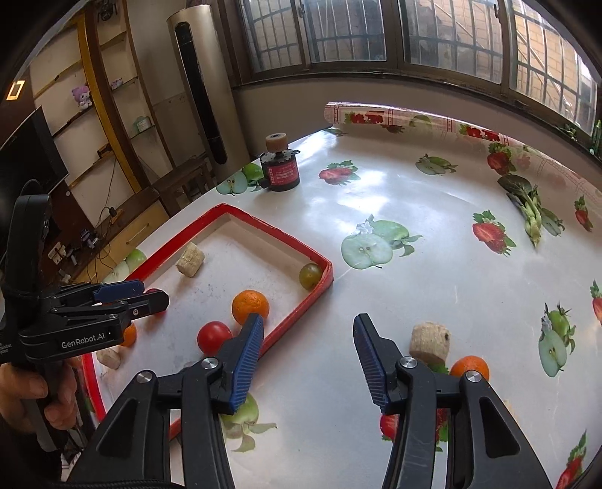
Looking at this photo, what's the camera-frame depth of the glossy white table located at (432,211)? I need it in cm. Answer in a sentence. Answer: Seen from the camera, the glossy white table located at (432,211) lies at a depth of 28.9 cm.
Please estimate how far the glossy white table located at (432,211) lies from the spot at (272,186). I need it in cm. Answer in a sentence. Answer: Taking depth into account, the glossy white table located at (432,211) and the spot at (272,186) are 25.1 cm apart.
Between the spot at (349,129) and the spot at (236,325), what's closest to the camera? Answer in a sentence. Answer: Depth-wise, of the spot at (349,129) and the spot at (236,325), the nearer is the spot at (236,325).
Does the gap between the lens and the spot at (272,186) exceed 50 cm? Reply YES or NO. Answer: NO
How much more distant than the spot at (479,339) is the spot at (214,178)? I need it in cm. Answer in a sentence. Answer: Depth-wise, the spot at (214,178) exceeds the spot at (479,339) by 174.3 cm.
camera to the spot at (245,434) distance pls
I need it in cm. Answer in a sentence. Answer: Looking through the camera, the spot at (245,434) is about 14.6 cm away.
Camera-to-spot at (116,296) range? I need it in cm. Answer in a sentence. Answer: The spot at (116,296) is at a depth of 16.9 cm.
